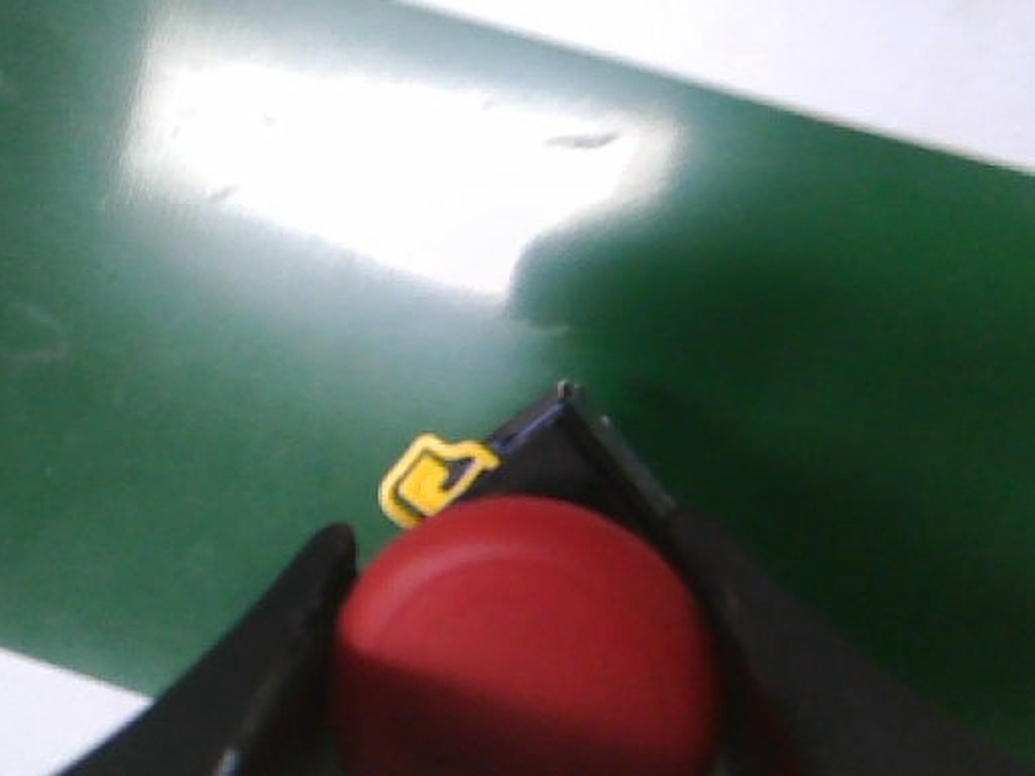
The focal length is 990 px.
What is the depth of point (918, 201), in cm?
18.8
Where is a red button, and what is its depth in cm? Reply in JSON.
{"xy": [524, 671], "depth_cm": 8.8}
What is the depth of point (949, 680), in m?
0.19
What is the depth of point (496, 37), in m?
0.20
